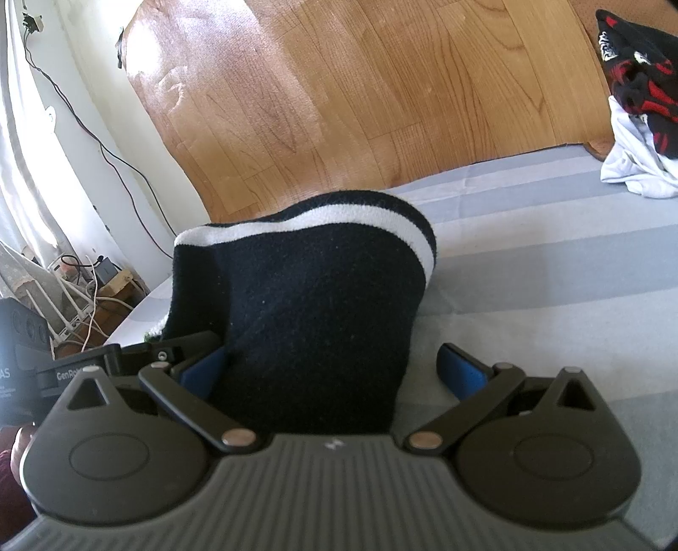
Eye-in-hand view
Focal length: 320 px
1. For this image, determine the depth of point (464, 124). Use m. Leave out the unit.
0.353
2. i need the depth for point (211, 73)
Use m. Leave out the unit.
0.433
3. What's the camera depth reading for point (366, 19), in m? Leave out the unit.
0.308
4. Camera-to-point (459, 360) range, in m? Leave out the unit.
0.113
